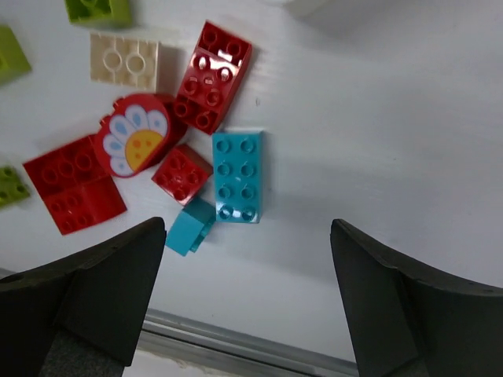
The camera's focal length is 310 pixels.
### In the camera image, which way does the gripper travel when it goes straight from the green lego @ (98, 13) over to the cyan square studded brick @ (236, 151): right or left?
right

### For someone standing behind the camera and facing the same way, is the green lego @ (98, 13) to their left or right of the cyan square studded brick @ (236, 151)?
left

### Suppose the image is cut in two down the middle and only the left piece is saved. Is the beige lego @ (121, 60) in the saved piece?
yes

